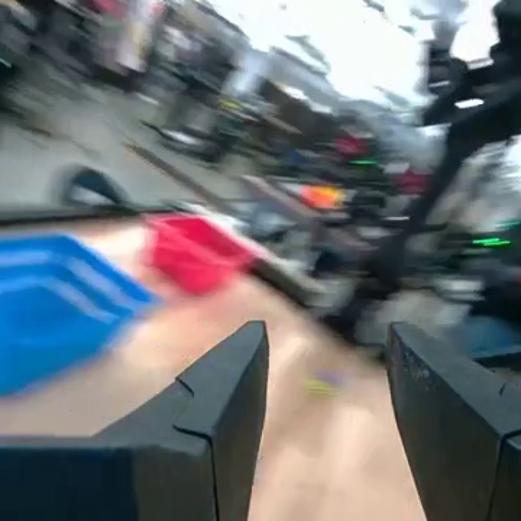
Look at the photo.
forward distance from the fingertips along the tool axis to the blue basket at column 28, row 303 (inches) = 11.0
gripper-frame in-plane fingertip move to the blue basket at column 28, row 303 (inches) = left: 9.6, down: 4.7
